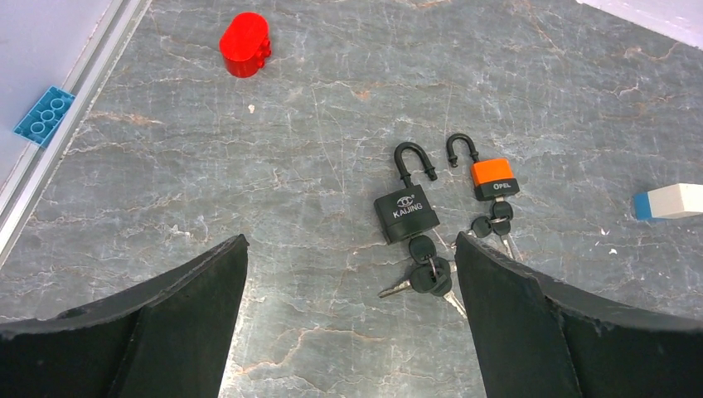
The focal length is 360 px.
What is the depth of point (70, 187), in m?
0.342
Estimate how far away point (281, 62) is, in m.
0.410
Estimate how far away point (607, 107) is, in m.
0.475
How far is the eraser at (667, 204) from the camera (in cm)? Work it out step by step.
True size ≈ 3.8 cm
Edge pixels: (667, 186), (668, 219)
Apparent size = √((668 - 667)² + (219 - 186)²) = 33 px
Distance from the camera = focal length × true size / apparent size = 360 × 3.8 / 33 = 41.5 cm
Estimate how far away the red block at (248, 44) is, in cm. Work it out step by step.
True size ≈ 5.2 cm
Edge pixels: (219, 44), (270, 44)
Apparent size = 270 - 219 = 51 px
Distance from the camera = focal length × true size / apparent size = 360 × 5.2 / 51 = 36.7 cm
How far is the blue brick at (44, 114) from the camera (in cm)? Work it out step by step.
True size ≈ 6.4 cm
Edge pixels: (29, 140), (60, 88)
Apparent size = √((60 - 29)² + (140 - 88)²) = 61 px
Distance from the camera = focal length × true size / apparent size = 360 × 6.4 / 61 = 37.8 cm
